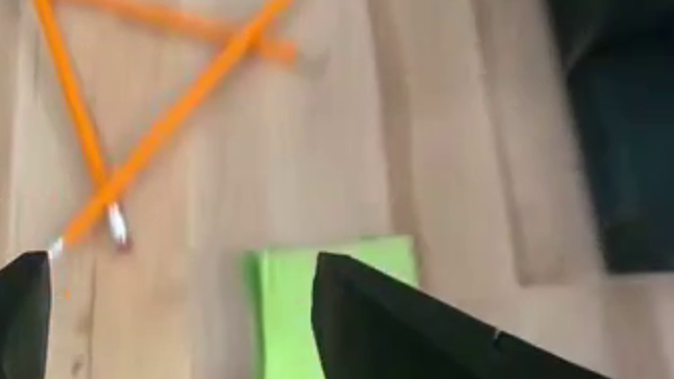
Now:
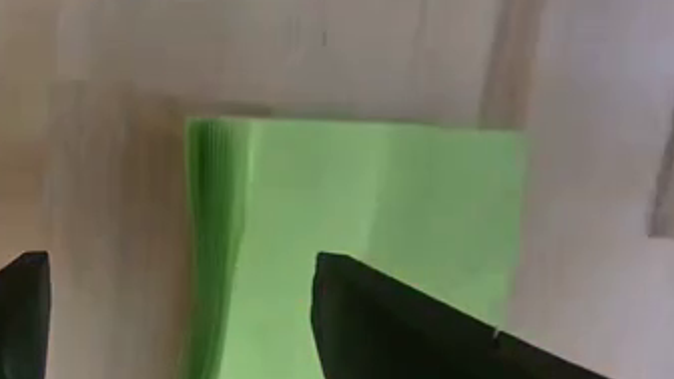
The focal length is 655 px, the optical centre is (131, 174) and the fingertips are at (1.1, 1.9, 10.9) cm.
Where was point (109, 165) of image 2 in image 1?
[214, 284]
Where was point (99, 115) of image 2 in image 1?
[208, 261]
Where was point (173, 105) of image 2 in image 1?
[239, 249]
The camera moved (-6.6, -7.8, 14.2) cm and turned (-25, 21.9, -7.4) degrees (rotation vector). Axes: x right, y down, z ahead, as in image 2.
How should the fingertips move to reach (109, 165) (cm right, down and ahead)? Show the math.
In image 1: (214, 284)
Lens distortion: small
Without the rotation = (214, 284) rotated by (25, -21.9, 7.4) degrees = (-41, -18)
Shift in y = -18 - 165 = -183 px
Pixels from centre = -18 - 174 = -192 px
Depth = (focal length * move down - pixels from centre * move ahead) / shift = (655 * (-7.8) - (-192) * 14.2) / (-183) = (-5109 - (-2726.4)) / (-183) = -2382.6 / (-183) = 13.0 cm
Right of the camera = (x - centre x) * depth / focal length = (109 - 131) * 13.0 / 655 = -0.4 cm
Down from the camera = (y - centre y) * depth / focal length = (165 - 174) * 13.0 / 655 = -0.2 cm
From the fingertips = (right, down, depth) - fingertips = (-0.4, -0.2, 13.0) - (1.1, 1.9, 10.9) = (-1.5, -2.1, 2.1) cm
Would the fingertips close on that exact spot? no
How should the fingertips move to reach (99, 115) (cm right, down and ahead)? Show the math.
In image 1: (208, 261)
Lens distortion: small
Without the rotation = (208, 261) rotated by (25, -21.9, 7.4) degrees = (-45, -44)
Shift in y = -44 - 115 = -159 px
Pixels from centre = -44 - 174 = -218 px
Depth = (focal length * move down - pixels from centre * move ahead) / shift = (655 * (-7.8) - (-218) * 14.2) / (-159) = (-5109 - (-3095.6)) / (-159) = -2013.4 / (-159) = 12.7 cm
Right of the camera = (x - centre x) * depth / focal length = (99 - 131) * 12.7 / 655 = -0.6 cm
Down from the camera = (y - centre y) * depth / focal length = (115 - 174) * 12.7 / 655 = -1.1 cm
From the fingertips = (right, down, depth) - fingertips = (-0.6, -1.1, 12.7) - (1.1, 1.9, 10.9) = (-1.7, -3.0, 1.8) cm
Would the fingertips close on that exact spot? no
